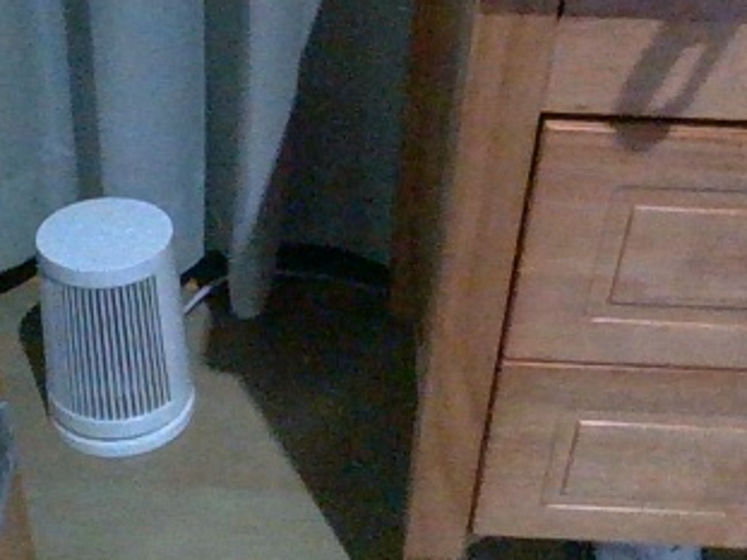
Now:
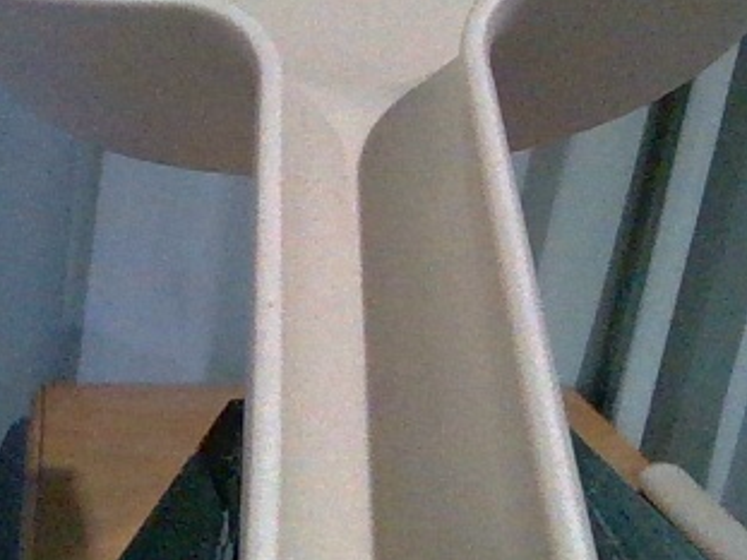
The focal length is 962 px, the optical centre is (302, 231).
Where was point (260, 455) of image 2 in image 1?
moved
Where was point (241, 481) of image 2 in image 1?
on the gripper
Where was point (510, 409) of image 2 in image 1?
moved
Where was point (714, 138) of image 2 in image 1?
out of view
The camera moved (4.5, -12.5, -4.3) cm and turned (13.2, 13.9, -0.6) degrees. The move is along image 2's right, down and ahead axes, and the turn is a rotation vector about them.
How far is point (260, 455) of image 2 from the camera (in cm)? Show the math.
In image 1: it moved, so can't triangulate
Estimated depth ≈ 8.0 cm
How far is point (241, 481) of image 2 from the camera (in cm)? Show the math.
In image 1: it moves with the camera, so can't triangulate
Estimated depth ≈ 8.2 cm
